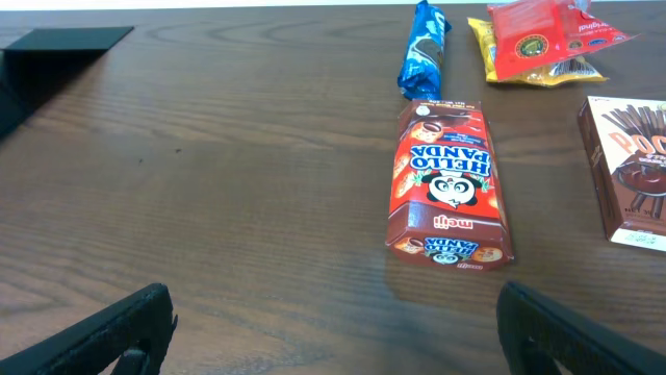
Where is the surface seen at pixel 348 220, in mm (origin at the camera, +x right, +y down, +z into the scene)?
(14, 27, 269)

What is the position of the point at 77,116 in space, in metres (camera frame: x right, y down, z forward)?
(-0.305, -0.084, 0.404)

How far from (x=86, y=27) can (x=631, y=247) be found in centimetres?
79.7

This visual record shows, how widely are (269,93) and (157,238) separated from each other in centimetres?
20.8

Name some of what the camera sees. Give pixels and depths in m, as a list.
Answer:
- blue packet [423, 63]: 0.340 m
- red Hello Panda box [447, 188]: 0.228 m
- brown Pocky box [630, 166]: 0.244 m

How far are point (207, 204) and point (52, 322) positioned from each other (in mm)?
133

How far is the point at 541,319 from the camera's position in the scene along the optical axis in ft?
0.249

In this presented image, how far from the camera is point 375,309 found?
0.220m

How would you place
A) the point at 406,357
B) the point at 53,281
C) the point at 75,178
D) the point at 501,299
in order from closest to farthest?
the point at 501,299
the point at 406,357
the point at 53,281
the point at 75,178

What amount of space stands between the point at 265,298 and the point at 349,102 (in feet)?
0.752

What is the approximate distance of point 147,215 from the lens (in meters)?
0.291

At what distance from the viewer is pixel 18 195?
12.69 inches

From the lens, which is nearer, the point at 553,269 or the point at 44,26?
the point at 553,269

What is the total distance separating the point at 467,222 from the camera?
21.0cm

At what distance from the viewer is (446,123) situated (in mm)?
265

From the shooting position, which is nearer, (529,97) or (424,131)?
(424,131)

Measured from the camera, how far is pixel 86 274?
0.258 meters

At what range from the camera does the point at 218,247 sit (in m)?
0.263
